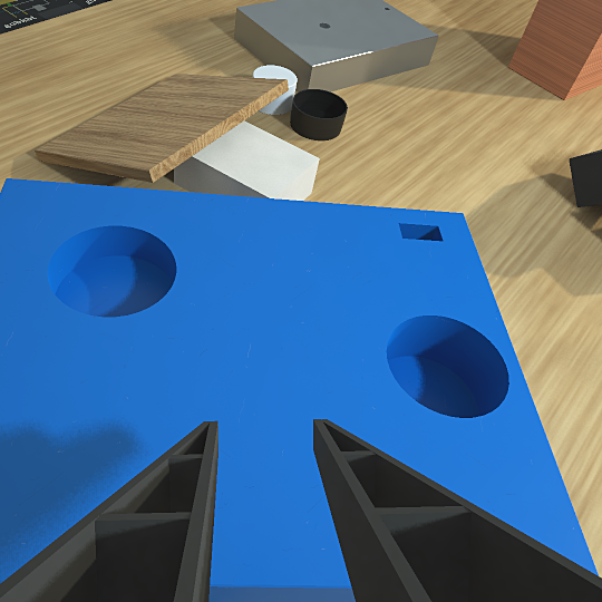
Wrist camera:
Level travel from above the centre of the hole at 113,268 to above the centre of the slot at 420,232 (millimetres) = 141
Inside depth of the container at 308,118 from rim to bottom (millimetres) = 15
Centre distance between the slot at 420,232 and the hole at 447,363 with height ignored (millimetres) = 74
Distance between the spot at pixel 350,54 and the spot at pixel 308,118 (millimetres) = 85
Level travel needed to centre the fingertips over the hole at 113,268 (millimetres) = 111
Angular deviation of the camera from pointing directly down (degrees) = 42
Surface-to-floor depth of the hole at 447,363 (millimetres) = 29
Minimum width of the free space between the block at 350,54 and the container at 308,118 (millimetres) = 17
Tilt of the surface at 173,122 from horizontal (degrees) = 20
